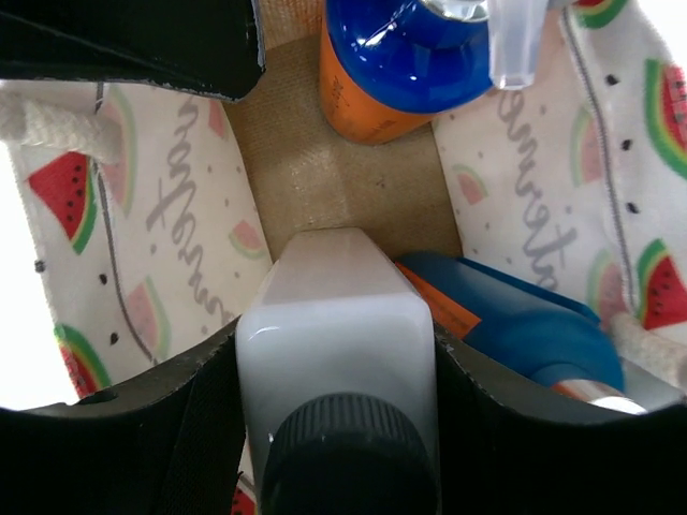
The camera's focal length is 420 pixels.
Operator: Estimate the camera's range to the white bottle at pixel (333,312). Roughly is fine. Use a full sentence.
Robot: In this image, the depth of the white bottle at pixel (333,312) is roughly 10 centimeters.
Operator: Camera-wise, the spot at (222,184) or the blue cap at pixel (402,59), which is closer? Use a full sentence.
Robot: Comparing the spot at (222,184) with the blue cap at pixel (402,59), the nearer to the camera is the blue cap at pixel (402,59).
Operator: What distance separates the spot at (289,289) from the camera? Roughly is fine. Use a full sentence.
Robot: By my estimate, the spot at (289,289) is 12 centimeters from the camera.
